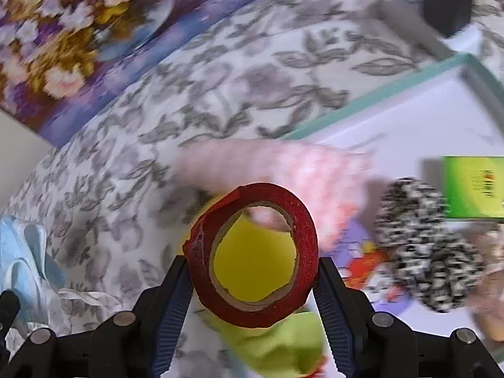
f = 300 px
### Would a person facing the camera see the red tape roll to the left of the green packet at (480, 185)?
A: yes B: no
B

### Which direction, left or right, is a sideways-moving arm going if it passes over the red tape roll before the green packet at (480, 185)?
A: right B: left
A

